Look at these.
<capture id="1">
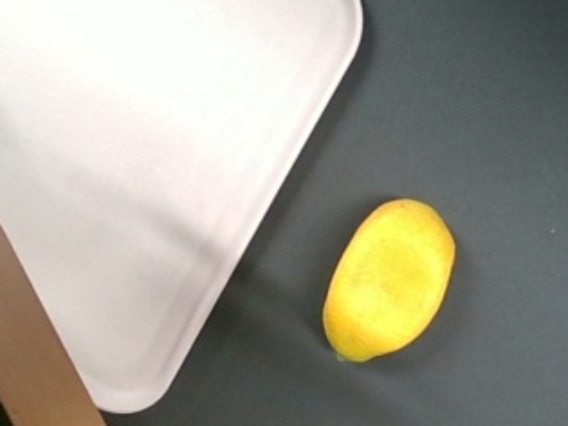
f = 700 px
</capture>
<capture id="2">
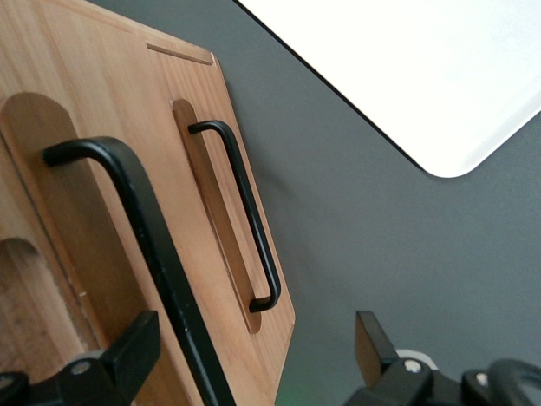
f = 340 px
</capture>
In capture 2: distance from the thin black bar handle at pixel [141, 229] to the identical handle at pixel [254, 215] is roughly 6 in
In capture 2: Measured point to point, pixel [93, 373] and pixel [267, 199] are 13 in apart.
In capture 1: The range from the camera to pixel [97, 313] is 16 in.
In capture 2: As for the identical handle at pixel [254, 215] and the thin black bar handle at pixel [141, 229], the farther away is the identical handle.
